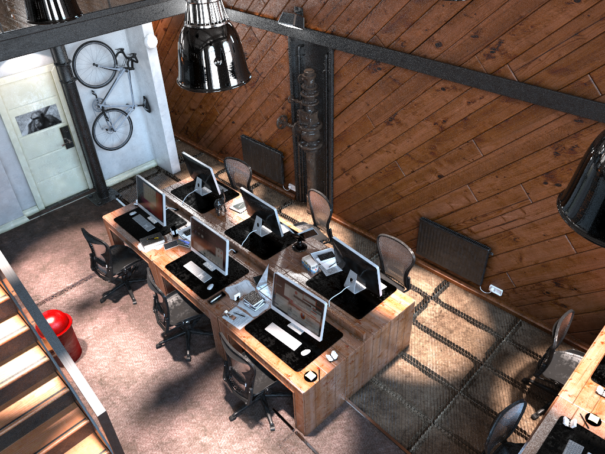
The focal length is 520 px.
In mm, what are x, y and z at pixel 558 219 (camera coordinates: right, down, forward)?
(2762, -86, 5663)

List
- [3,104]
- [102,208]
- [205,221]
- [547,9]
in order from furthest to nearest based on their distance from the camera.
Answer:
[102,208] > [3,104] > [205,221] > [547,9]

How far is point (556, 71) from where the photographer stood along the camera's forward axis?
4.99m

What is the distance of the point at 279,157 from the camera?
8.58 metres

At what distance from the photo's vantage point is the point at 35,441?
4.69 m

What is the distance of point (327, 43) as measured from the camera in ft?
22.3

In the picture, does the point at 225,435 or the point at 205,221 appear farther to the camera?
the point at 205,221

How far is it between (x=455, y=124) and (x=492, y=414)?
3.21 meters

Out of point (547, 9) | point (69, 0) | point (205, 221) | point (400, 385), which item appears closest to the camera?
point (69, 0)

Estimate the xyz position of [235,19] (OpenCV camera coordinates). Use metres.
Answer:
(-1.01, -3.12, 7.86)

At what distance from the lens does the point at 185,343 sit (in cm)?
641

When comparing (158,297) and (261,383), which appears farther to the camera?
(158,297)

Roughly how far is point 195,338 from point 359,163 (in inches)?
129

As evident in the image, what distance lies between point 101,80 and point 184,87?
20.7 feet

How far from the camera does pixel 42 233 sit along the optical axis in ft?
27.3

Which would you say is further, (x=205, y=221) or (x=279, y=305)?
(x=205, y=221)

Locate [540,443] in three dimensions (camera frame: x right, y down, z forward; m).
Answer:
(2.02, 1.84, 4.45)

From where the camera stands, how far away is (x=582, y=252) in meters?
5.65

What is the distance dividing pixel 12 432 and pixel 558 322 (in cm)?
515

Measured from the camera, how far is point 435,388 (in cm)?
580

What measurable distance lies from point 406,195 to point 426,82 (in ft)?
5.32

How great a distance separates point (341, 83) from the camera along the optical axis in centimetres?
700

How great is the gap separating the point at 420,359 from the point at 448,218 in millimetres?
1843
